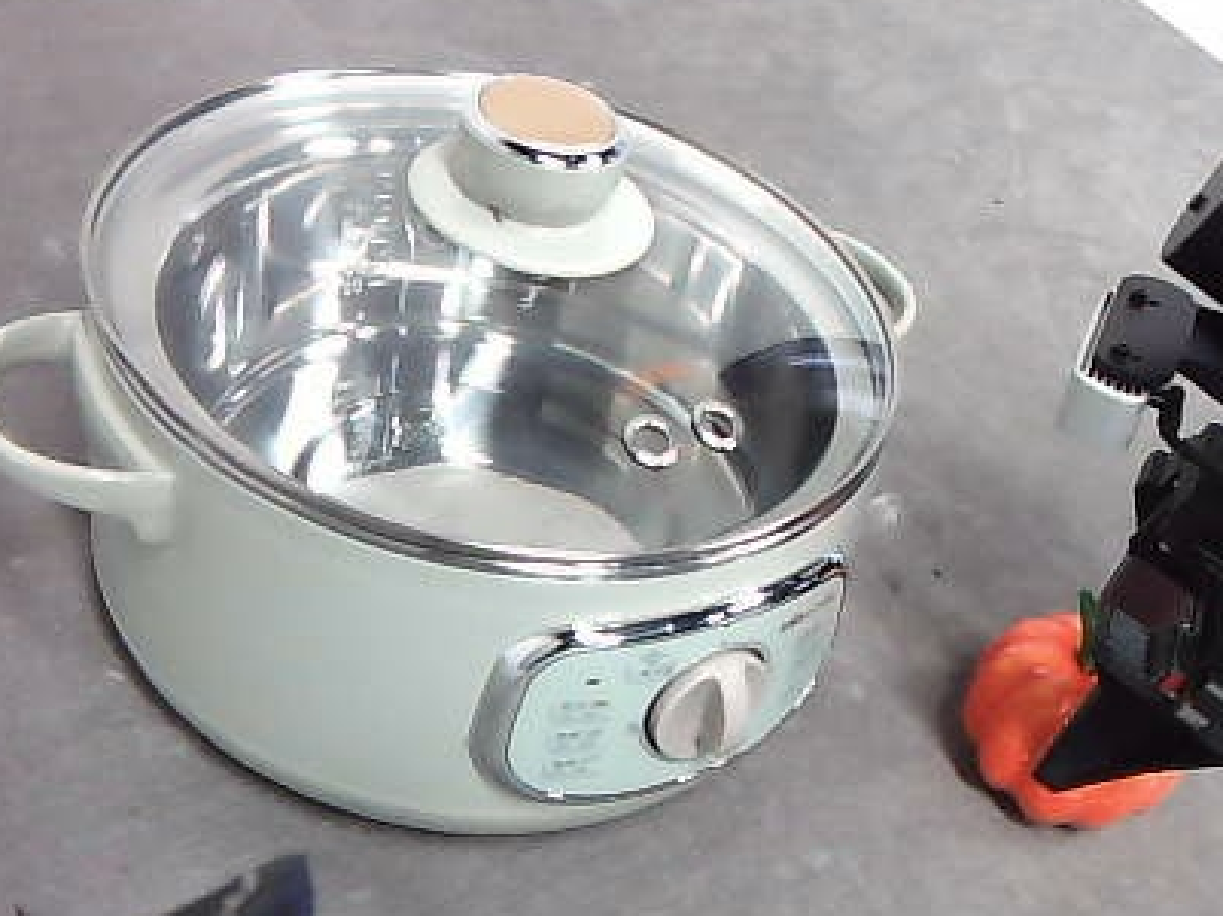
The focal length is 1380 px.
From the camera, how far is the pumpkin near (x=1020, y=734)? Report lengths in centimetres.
Approximately 48.6cm

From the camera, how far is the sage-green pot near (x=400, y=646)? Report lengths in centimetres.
Approximately 36.1cm

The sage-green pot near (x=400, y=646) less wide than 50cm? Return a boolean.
True

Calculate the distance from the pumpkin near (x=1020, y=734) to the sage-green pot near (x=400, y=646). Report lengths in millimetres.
Approximately 225mm

